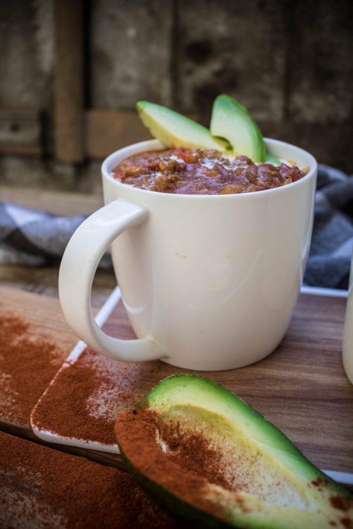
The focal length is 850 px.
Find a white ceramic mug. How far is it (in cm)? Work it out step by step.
Position in the image: (195, 266)
Edge pixels: (61, 296), (309, 243)
Size in pixels = sqrt((309 - 61)^2 + (296 - 243)^2) = 254 px
Physical size ≈ 10.4 cm
Depth = focal length * physical size / size in pixels = 850 * 10.4 / 254 = 34.8 cm
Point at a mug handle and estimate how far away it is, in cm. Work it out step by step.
Position in the image: (84, 276)
Edge pixels: (93, 214), (106, 355)
Size in pixels = sqrt((106 - 93)^2 + (355 - 214)^2) = 142 px
Physical size ≈ 5.5 cm
Depth = focal length * physical size / size in pixels = 850 * 5.5 / 142 = 32.9 cm
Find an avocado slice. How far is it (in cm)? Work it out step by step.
Position in the image: (178, 128)
Edge pixels: (137, 110), (230, 153)
Size in pixels = sqrt((230 - 137)^2 + (153 - 110)^2) = 102 px
Physical size ≈ 4.8 cm
Depth = focal length * physical size / size in pixels = 850 * 4.8 / 102 = 40.0 cm
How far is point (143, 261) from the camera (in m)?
0.354
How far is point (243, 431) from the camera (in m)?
0.316
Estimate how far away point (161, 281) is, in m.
0.354
